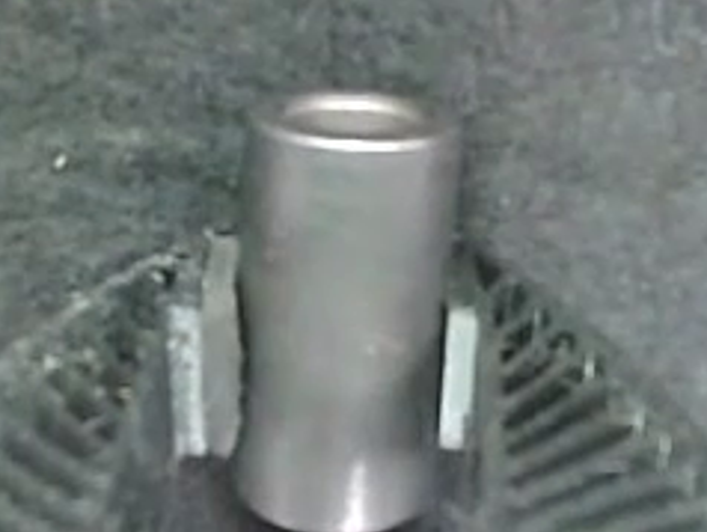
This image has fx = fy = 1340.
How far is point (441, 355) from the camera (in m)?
0.11
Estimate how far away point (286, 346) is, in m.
0.11
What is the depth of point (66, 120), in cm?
11.8
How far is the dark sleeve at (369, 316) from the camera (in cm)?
11.3
